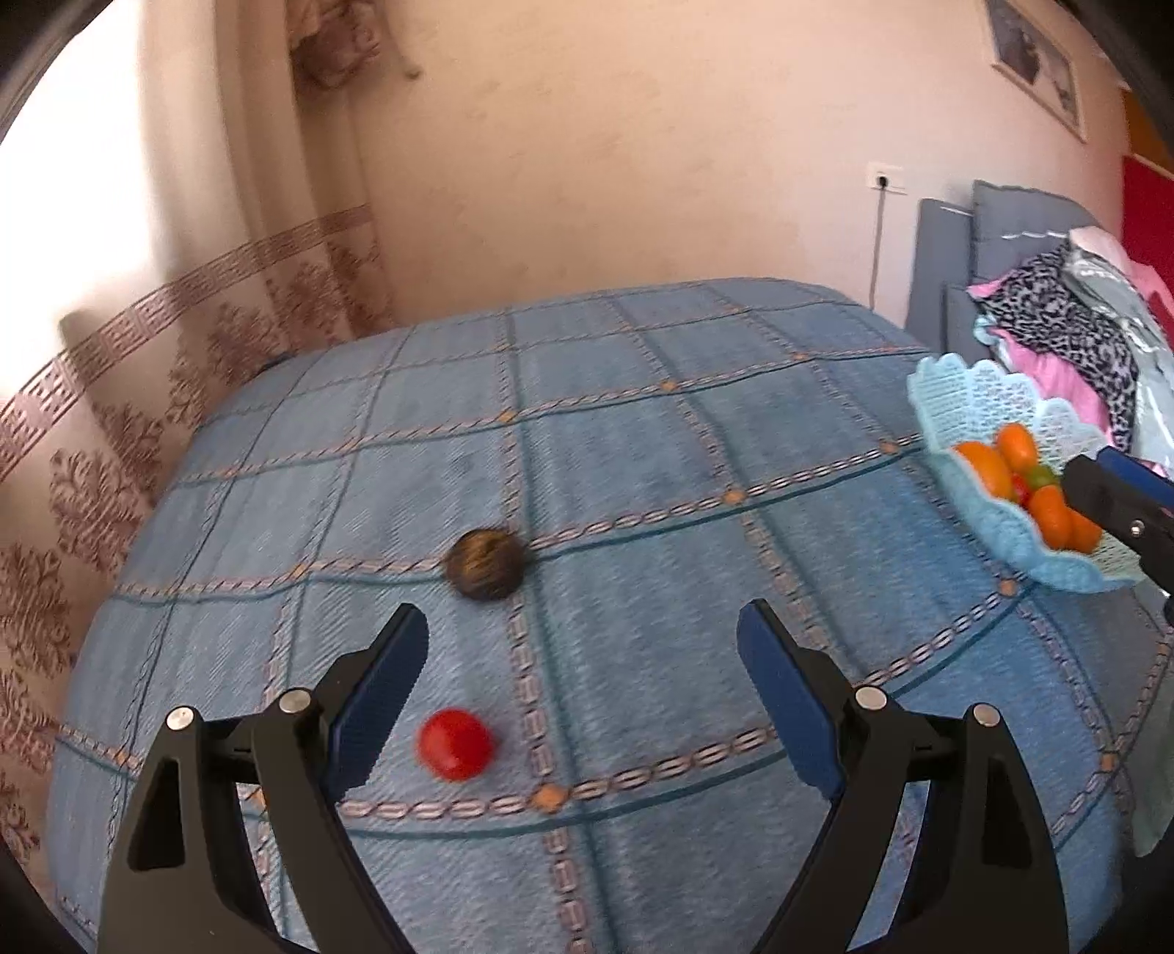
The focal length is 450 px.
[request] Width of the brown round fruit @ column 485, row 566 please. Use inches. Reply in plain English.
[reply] For the brown round fruit @ column 485, row 566, the width is 1.5 inches.
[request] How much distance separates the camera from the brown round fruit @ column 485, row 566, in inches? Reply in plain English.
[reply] From the lens, the brown round fruit @ column 485, row 566 is about 7.9 inches away.
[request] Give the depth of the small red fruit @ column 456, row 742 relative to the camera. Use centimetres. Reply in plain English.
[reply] The camera is separated from the small red fruit @ column 456, row 742 by 13.8 centimetres.
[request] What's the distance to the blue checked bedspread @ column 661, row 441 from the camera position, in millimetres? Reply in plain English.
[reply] Seen from the camera, the blue checked bedspread @ column 661, row 441 lies at a depth of 291 millimetres.
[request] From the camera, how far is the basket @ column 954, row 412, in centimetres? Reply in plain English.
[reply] The distance from the camera to the basket @ column 954, row 412 is 23.8 centimetres.
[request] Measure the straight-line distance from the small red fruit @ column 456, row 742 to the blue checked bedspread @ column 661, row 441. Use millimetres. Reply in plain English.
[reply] The small red fruit @ column 456, row 742 and the blue checked bedspread @ column 661, row 441 are 217 millimetres apart.
